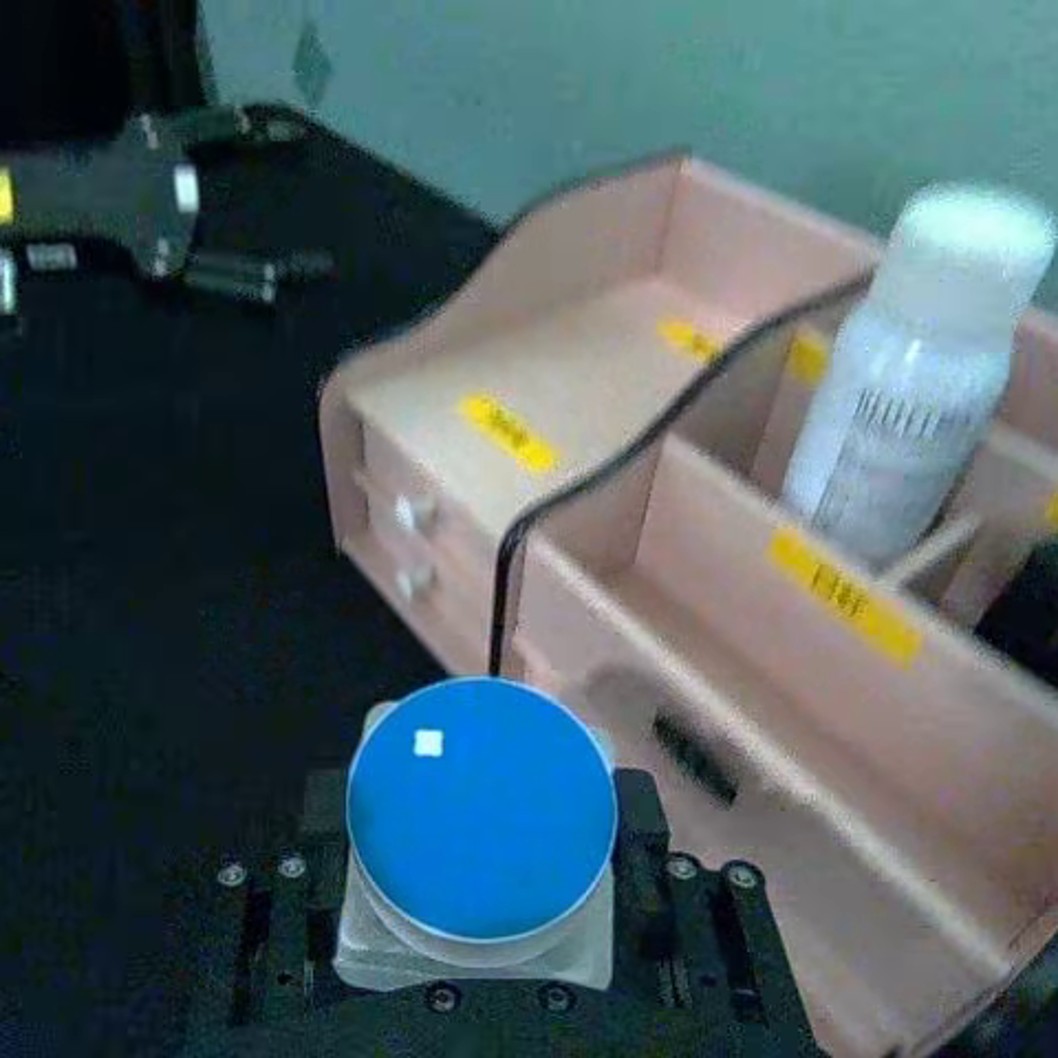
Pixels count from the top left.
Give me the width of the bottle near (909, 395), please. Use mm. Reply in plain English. The bottle near (909, 395) has a width of 44 mm.
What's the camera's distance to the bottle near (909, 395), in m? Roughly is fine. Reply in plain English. From the lens, the bottle near (909, 395) is about 0.22 m away.
